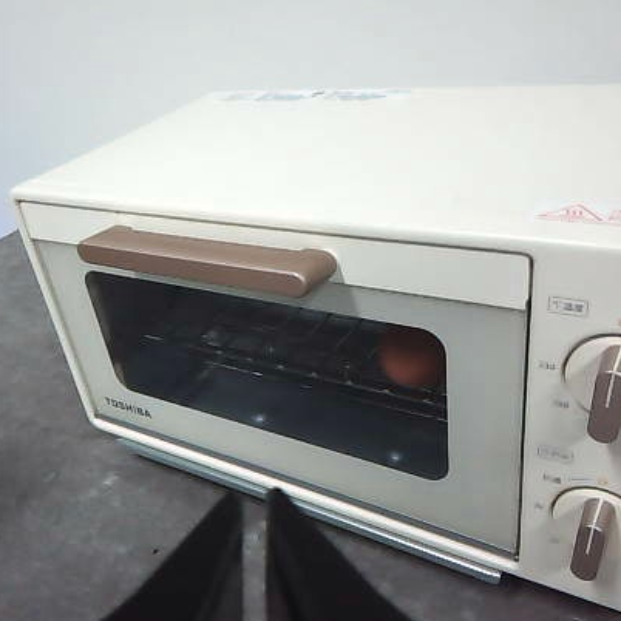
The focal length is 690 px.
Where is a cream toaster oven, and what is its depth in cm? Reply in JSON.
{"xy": [431, 314], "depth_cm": 28.9}
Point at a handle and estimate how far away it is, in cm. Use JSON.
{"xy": [285, 272], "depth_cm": 28.8}
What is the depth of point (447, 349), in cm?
29.5
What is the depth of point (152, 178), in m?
0.377
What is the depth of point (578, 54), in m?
0.587
